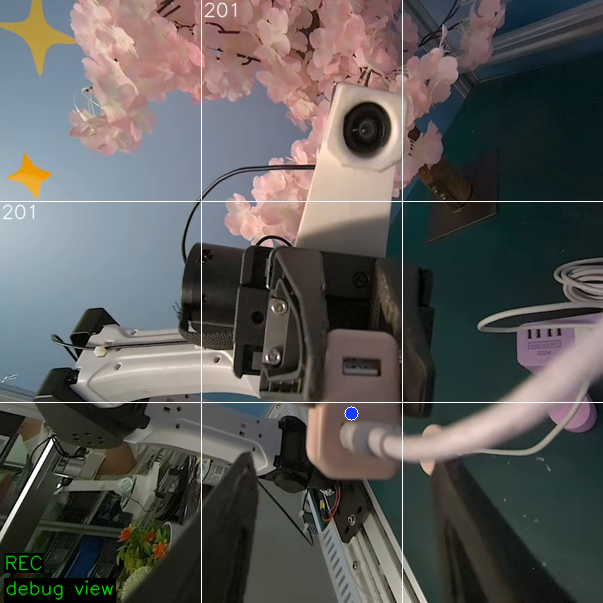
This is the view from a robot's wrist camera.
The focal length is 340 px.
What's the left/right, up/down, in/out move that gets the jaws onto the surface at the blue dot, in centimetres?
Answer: Approximately 0.3 cm to the right, 0.2 cm up and 1.9 cm forward.
